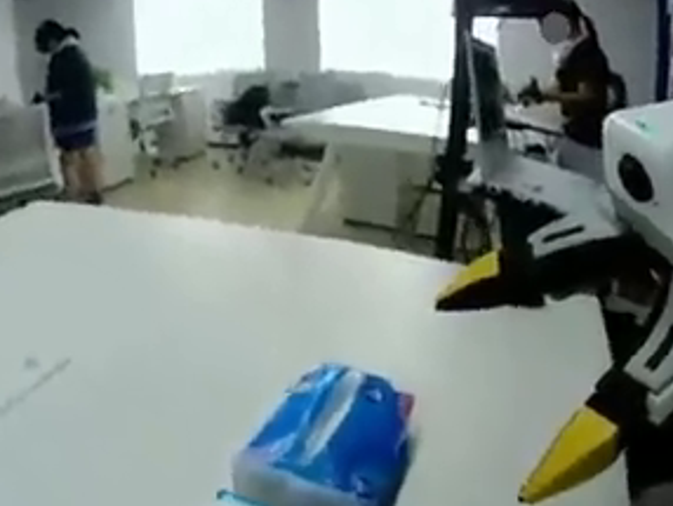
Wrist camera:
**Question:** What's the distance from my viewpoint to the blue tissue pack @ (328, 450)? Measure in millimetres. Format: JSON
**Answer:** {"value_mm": 307}

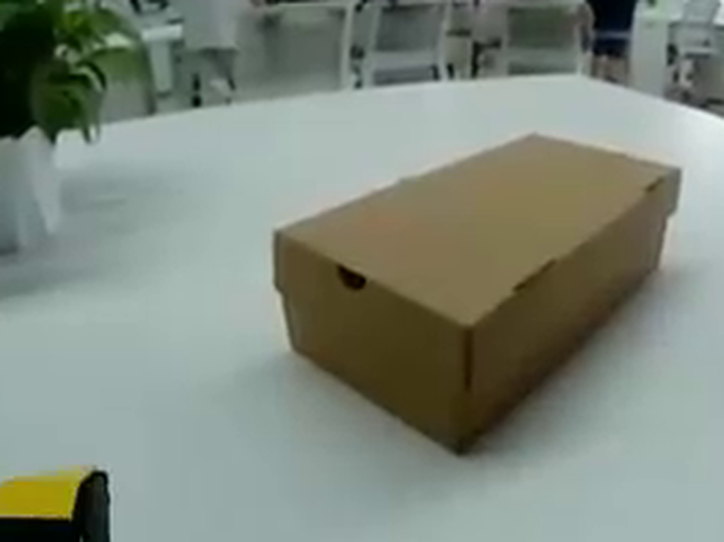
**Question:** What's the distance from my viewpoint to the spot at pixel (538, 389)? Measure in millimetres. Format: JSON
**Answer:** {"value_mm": 353}

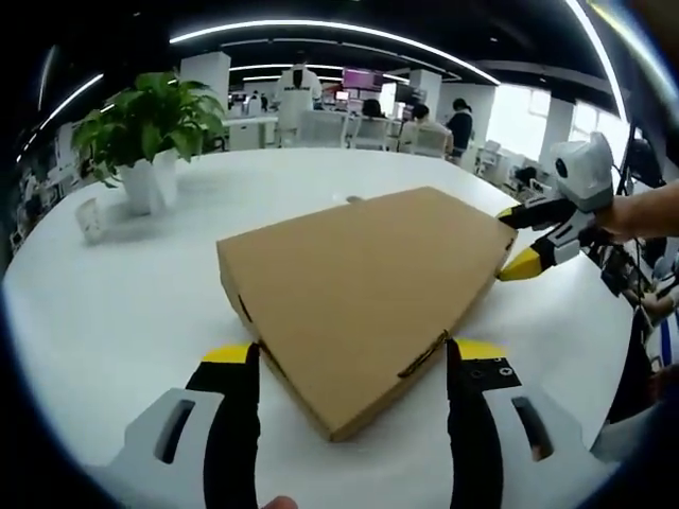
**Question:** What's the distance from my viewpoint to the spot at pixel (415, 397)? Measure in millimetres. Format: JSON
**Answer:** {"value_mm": 152}

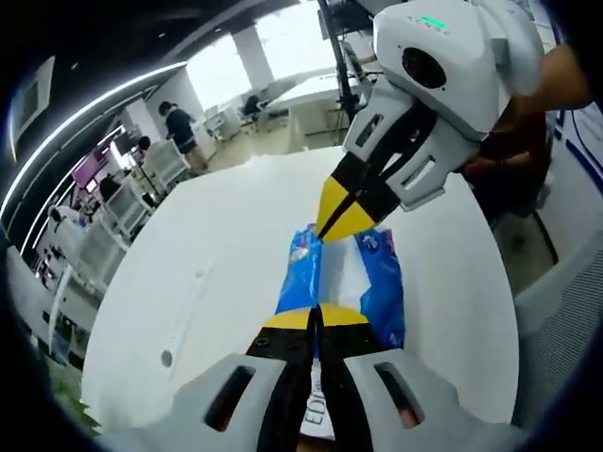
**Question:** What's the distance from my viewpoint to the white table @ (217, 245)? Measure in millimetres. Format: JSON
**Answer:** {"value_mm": 439}

